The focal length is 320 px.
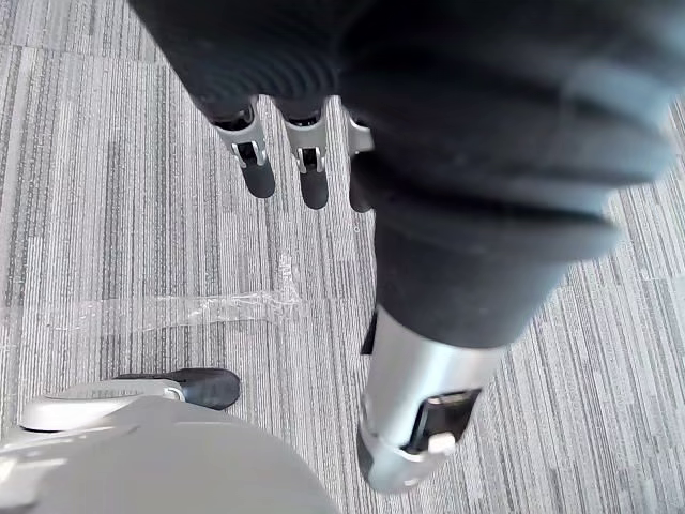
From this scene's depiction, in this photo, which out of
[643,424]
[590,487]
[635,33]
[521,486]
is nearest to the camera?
[635,33]

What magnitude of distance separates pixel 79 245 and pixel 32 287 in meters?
0.09

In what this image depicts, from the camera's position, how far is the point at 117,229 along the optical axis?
1.821ft

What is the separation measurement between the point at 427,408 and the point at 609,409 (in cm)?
110.4

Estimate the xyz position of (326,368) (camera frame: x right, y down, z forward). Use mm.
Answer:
(-48, 194, 620)

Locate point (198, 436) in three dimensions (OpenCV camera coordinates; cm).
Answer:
(-10.1, 11.1, 21.5)

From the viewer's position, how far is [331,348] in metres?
0.63

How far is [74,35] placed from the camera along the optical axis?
59.2cm

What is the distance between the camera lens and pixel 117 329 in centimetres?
52.7

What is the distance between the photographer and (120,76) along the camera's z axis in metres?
0.61

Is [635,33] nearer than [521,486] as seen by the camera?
Yes

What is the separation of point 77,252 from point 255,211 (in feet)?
0.95

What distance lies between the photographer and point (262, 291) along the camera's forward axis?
0.61 meters

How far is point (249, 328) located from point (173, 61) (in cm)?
56.2

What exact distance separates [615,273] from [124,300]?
1.28m

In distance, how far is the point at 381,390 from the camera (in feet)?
0.24

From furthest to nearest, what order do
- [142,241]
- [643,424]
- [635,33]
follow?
1. [643,424]
2. [142,241]
3. [635,33]

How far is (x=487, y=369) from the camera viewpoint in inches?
2.55

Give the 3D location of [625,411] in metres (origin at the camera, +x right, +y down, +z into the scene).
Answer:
(0.752, 0.397, 0.892)

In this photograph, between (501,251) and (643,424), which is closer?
(501,251)

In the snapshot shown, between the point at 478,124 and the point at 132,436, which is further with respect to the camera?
the point at 132,436

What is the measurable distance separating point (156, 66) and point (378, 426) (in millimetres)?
809

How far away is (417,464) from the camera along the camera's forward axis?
7.5 cm
